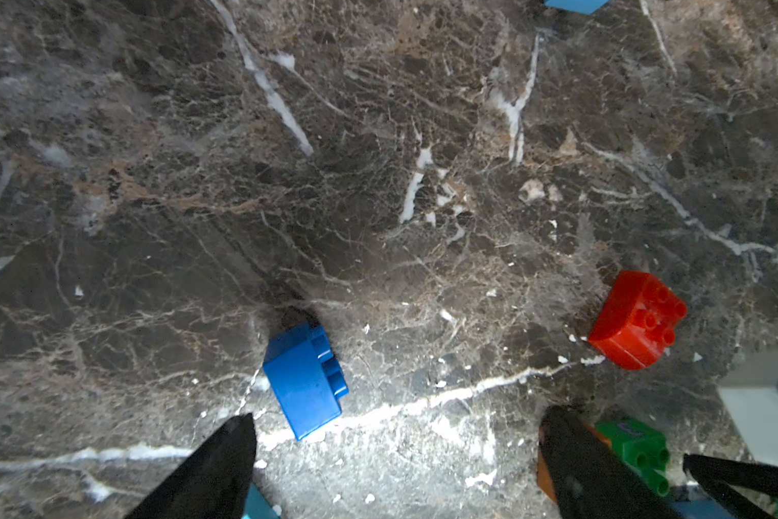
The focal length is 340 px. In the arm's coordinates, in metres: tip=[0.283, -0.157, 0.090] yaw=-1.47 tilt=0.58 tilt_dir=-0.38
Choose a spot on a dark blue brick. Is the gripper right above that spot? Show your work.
Dark blue brick: pixel (305, 380)
Where the gripper would land: (350, 349)
Gap right in the image: about -0.022 m
Gap up in the image: about -0.001 m
Image right, in the arm's axes = (cos(yaw), sin(yaw)) = (cos(-1.47), sin(-1.47)) = (0.101, -0.995)
Image up, in the arm's axes = (-sin(yaw), cos(yaw)) = (0.995, 0.101)
Move = gap right * image right + gap up * image up = -0.022 * (0.101, -0.995) + (-0.001) * (0.995, 0.101) = (-0.003, 0.022) m
New position = tip + move = (0.283, -0.157) + (-0.003, 0.022) = (0.280, -0.135) m
Length of the move = sqrt((-0.003)^2 + 0.022^2) = 0.022 m
Lined up (within 0.02 m)? 0.022 >= 0.02, so no
